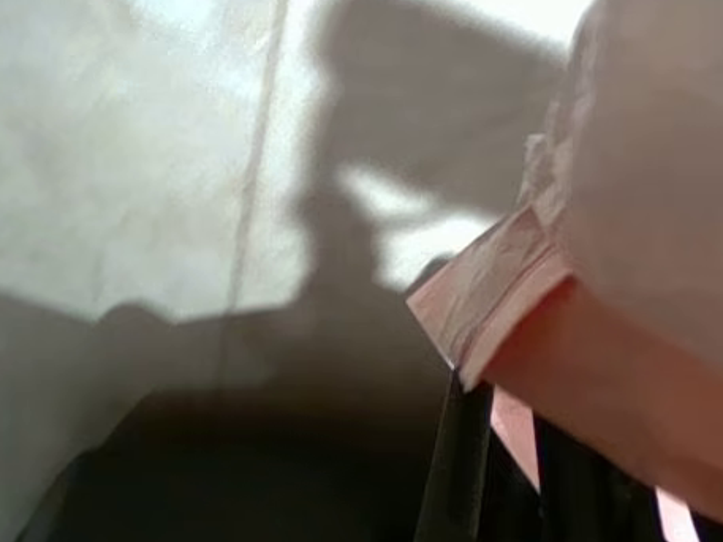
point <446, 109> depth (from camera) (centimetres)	39
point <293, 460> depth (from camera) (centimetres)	53
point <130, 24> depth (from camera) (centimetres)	39
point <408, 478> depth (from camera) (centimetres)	53
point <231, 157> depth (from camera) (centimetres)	44
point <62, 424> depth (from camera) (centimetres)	62
